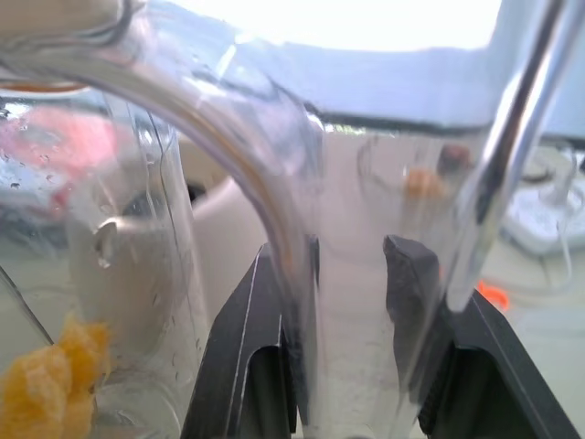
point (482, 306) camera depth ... 7.2 centimetres
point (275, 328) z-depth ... 6.9 centimetres
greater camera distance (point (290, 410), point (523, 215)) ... Point (523, 215)
